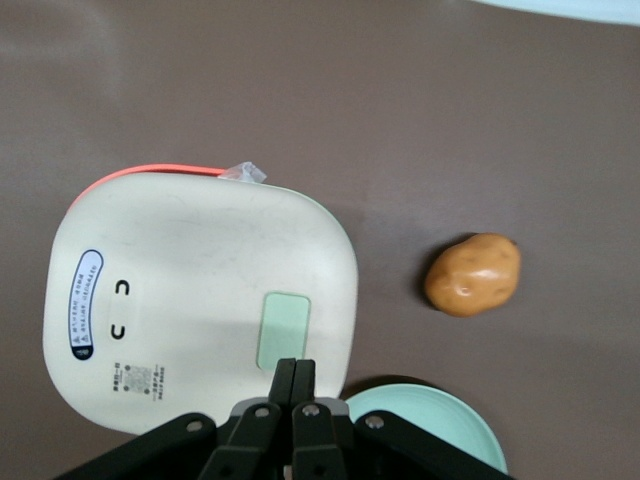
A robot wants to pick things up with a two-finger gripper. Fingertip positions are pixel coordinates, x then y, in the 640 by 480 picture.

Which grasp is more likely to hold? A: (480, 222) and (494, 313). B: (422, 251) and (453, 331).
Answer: A

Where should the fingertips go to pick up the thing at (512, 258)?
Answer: [[450, 234], [489, 315]]

